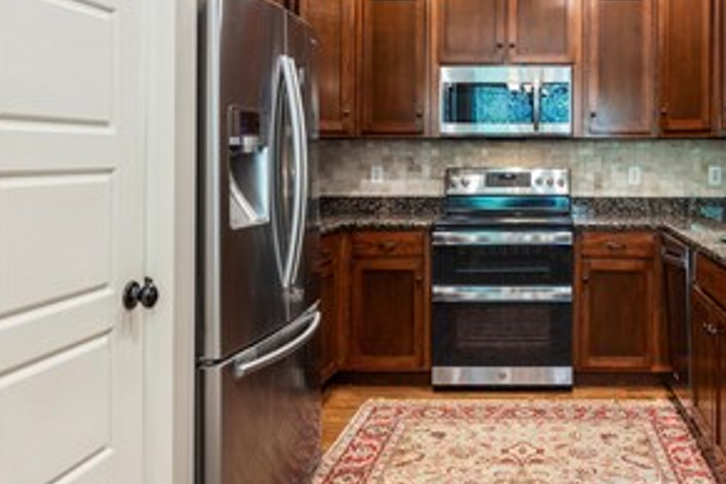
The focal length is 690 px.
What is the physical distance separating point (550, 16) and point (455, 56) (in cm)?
62

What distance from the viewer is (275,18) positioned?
236cm

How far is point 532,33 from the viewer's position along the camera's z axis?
3.91 metres

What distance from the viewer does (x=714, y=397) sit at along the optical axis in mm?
2622

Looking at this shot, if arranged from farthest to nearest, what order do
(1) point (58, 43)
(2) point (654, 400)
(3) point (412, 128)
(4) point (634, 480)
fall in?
(3) point (412, 128)
(2) point (654, 400)
(4) point (634, 480)
(1) point (58, 43)

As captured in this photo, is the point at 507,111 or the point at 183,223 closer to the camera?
the point at 183,223

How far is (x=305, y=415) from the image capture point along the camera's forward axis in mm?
2859

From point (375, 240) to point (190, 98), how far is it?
6.91ft

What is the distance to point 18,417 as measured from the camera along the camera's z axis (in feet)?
5.19

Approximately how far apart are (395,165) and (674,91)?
1869 mm

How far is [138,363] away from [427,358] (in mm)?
2326

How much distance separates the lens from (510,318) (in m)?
3.84

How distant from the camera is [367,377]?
4264 millimetres

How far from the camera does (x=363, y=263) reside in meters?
4.08

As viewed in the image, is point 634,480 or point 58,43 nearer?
point 58,43

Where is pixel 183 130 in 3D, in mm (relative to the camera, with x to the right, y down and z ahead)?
(-466, -317, 2042)

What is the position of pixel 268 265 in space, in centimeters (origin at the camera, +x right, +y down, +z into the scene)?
(-28, 6, 240)

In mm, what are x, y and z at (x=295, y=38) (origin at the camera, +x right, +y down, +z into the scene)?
(-223, -730, 2510)

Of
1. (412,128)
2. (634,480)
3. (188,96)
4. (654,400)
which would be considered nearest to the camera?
(188,96)

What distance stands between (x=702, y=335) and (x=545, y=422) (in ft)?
3.09

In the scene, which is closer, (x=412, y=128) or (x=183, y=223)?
(x=183, y=223)

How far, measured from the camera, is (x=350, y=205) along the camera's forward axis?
467 centimetres

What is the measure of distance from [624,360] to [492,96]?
5.67 feet
